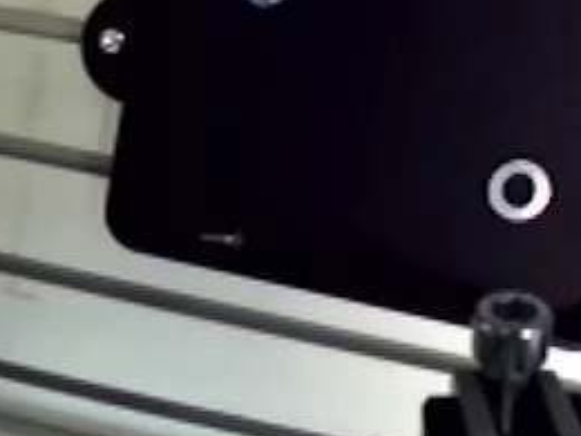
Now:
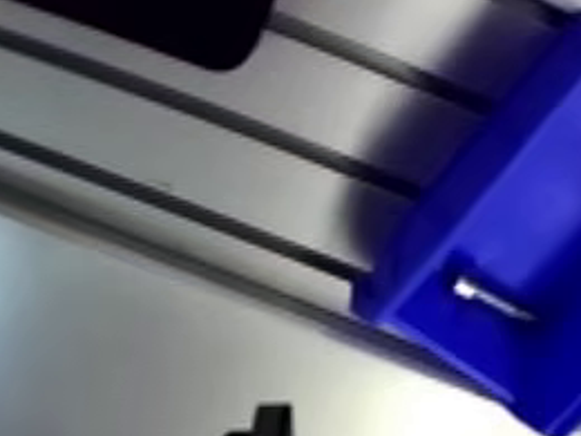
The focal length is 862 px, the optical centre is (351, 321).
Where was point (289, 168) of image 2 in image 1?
out of view
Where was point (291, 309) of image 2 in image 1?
out of view
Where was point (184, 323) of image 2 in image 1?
out of view
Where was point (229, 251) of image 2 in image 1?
out of view
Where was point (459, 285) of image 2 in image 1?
out of view
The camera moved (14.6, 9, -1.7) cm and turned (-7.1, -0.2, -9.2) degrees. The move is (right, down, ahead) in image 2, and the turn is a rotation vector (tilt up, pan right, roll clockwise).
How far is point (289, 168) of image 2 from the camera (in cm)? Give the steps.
Match in image 1: out of view, so can't triangulate
Depth ≈ 38.6 cm
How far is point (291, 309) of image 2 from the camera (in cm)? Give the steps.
Match in image 1: out of view, so can't triangulate
Depth ≈ 42.0 cm
